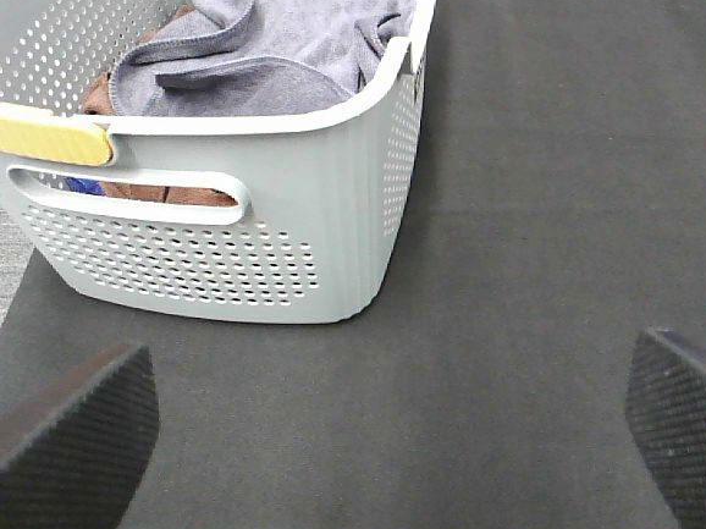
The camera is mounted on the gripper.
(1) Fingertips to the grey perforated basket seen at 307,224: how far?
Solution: 0.204 m.
